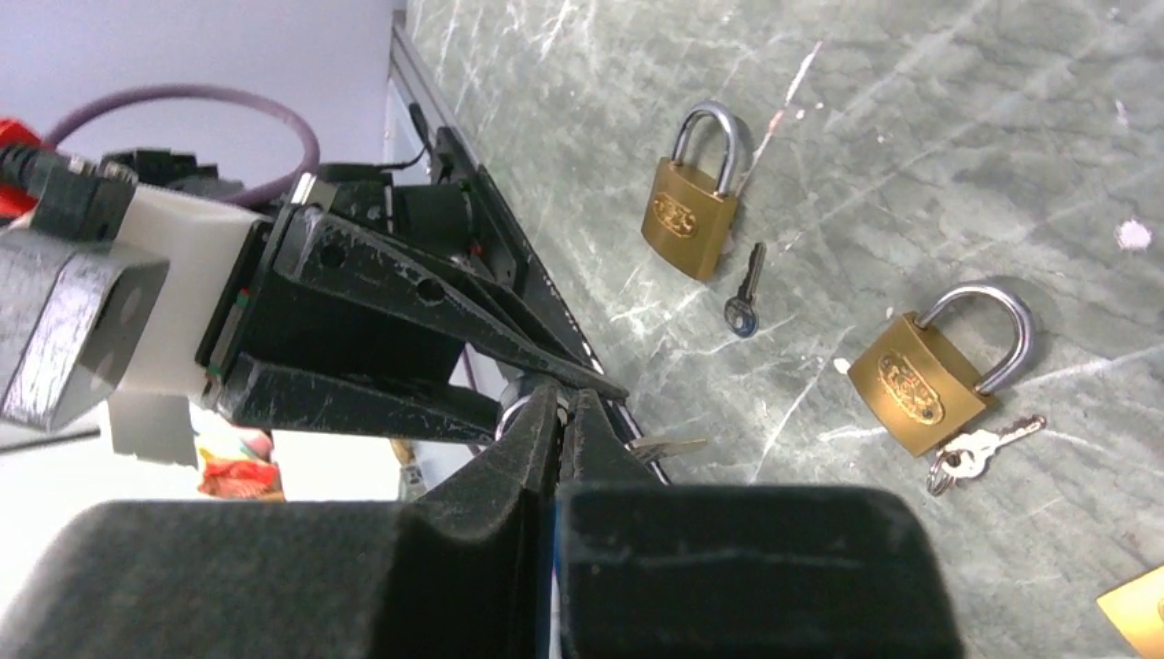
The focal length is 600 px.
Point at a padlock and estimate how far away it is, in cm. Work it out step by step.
Position in the image: (918, 383)
Edge pixels: (875, 413), (1024, 303)
Size in the image = sqrt((1024 - 875)^2 + (413 - 303)^2) = 185 px
True size: about 5.7 cm
Depth = focal length * true size / size in the image = 600 * 5.7 / 185 = 18.5 cm
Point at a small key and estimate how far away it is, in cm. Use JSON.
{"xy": [741, 319], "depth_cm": 26.6}
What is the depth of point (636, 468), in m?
0.089
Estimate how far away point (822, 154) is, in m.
0.219
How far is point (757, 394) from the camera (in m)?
0.265
